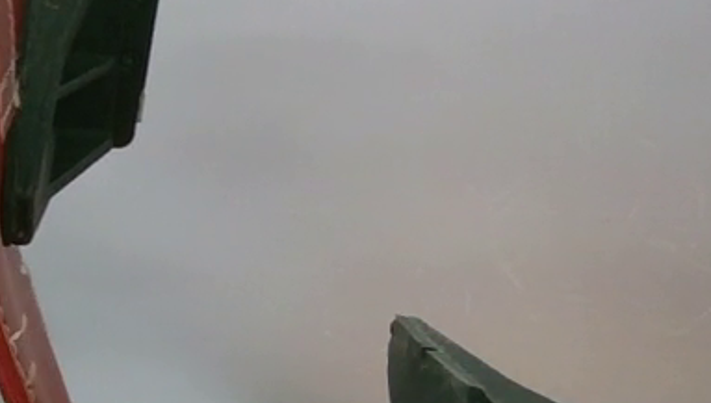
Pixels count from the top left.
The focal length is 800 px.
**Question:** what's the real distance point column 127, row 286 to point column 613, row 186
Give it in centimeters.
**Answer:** Roughly 41.3 cm

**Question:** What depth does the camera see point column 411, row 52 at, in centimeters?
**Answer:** Roughly 62.3 cm

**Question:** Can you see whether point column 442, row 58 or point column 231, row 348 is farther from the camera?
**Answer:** Point column 231, row 348

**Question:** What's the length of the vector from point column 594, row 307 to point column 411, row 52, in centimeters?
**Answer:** Roughly 26.4 cm

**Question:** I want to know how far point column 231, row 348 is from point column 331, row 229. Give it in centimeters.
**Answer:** Roughly 15.1 cm

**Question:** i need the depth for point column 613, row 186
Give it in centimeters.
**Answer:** Roughly 65.9 cm

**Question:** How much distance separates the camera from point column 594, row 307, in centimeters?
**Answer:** Roughly 69.7 cm

